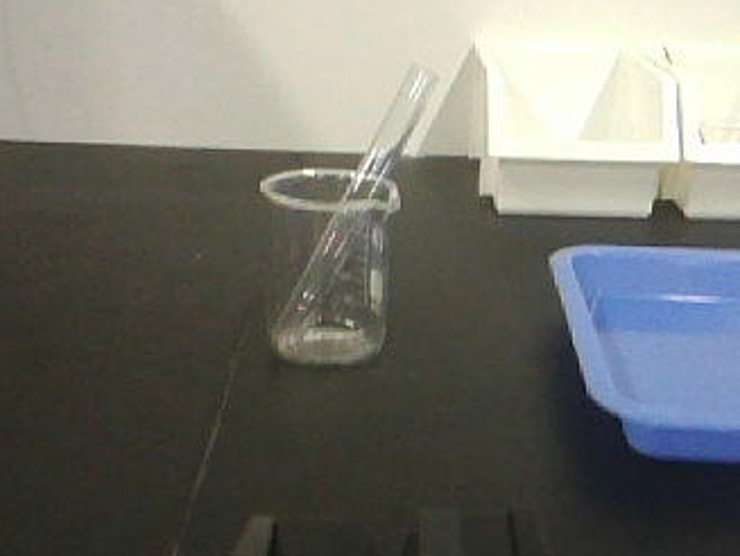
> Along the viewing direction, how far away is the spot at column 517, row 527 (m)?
0.112 m
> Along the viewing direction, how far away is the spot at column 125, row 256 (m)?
0.807 m
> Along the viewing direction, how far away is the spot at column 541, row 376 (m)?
0.630 m
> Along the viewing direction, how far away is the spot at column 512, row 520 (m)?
0.113 m
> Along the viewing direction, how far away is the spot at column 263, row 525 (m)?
0.114 m
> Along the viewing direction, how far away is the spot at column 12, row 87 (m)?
1.122 m
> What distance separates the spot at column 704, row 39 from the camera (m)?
1.093 m
